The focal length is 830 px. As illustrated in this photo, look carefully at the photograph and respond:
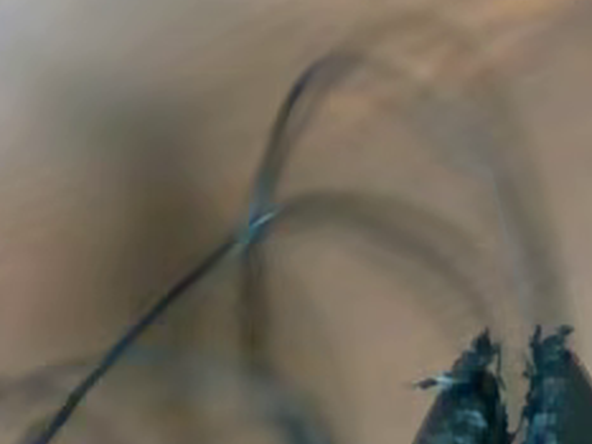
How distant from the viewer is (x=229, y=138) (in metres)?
0.398

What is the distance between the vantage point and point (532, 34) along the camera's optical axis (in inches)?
11.49

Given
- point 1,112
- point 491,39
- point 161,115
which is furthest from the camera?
point 1,112

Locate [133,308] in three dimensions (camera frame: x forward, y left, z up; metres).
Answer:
(0.428, 0.074, -0.040)

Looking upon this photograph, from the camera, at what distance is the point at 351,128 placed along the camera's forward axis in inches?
13.69

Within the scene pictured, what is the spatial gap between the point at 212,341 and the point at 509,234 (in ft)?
0.507

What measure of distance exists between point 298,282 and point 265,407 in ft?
0.172

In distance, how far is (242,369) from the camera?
373 millimetres

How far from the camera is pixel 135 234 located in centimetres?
43.5

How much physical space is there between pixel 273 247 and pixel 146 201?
9.2 centimetres

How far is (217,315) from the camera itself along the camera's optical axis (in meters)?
0.388

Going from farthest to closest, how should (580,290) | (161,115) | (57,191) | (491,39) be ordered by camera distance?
(57,191) → (161,115) → (491,39) → (580,290)

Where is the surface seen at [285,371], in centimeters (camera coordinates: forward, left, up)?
(35.6, 0.2, -6.1)

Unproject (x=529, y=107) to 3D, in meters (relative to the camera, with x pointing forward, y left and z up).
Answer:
(0.289, -0.085, 0.041)

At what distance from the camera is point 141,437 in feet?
1.351

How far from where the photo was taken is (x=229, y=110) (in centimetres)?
40.1

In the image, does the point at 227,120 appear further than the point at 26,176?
No

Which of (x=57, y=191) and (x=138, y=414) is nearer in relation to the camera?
(x=138, y=414)

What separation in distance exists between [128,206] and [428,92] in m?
0.184

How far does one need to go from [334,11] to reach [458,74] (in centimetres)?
7.7

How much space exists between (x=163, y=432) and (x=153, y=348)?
3.8 cm

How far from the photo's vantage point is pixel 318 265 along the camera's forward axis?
35.1cm

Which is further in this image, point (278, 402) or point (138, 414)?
point (138, 414)
